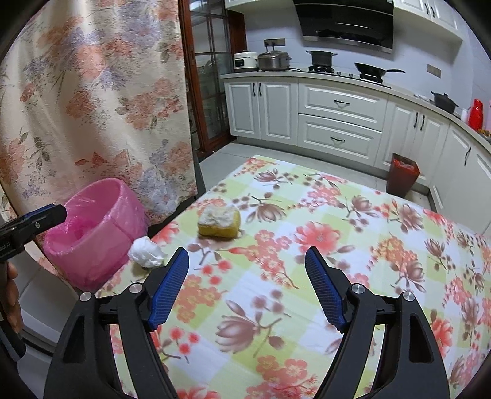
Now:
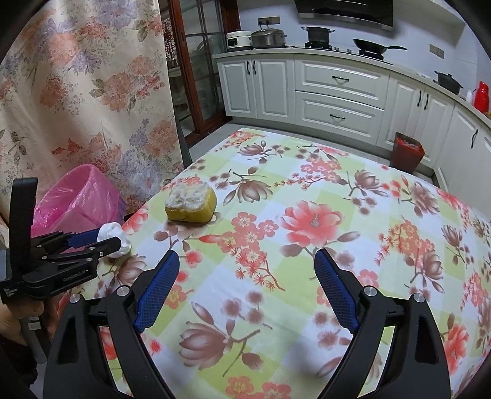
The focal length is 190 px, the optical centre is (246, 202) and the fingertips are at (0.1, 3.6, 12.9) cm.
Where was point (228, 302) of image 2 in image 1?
[256, 299]
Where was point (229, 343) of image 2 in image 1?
[257, 330]
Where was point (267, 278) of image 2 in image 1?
[285, 280]
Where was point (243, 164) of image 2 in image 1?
[260, 189]
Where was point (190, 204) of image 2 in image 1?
[221, 222]
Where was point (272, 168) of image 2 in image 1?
[284, 194]
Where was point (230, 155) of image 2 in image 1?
[248, 181]
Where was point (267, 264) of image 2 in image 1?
[284, 269]
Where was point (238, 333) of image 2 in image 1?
[265, 321]
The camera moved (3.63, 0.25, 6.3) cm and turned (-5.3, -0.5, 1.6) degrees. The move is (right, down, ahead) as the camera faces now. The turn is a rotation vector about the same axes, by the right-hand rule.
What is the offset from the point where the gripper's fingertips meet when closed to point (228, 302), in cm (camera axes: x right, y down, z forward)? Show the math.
Same point in image 1: (256, 299)
Lens distortion: too large to triangulate
Depth by eye ≈ 17.3 cm
Right of the camera ≈ -1.8 cm
Down from the camera ≈ 10.1 cm
From the fingertips = (right, down, depth) - fingertips = (-1.8, 10.1, 17.3) - (0.1, 3.6, 12.9) = (-1.9, 6.5, 4.4) cm
Between the fingers? no
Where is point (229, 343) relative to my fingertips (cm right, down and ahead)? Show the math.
Same point in image 1: (257, 330)
Lens distortion: too large to triangulate
Depth by eye ≈ 14.2 cm
Right of the camera ≈ -1.7 cm
Down from the camera ≈ 13.2 cm
From the fingertips = (right, down, depth) - fingertips = (-1.7, 13.2, 14.2) - (0.1, 3.6, 12.9) = (-1.8, 9.6, 1.3) cm
Between the fingers? no
